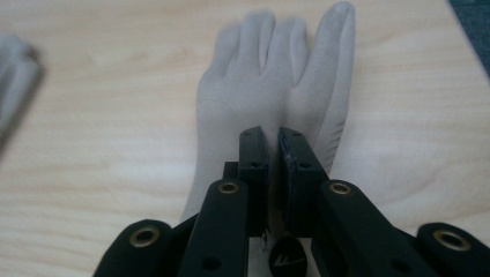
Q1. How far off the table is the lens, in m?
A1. The camera is at 0.130 m.

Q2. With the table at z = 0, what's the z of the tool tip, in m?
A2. The tips are 0.027 m up.

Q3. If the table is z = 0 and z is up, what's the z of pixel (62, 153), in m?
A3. It's 0.000 m up.

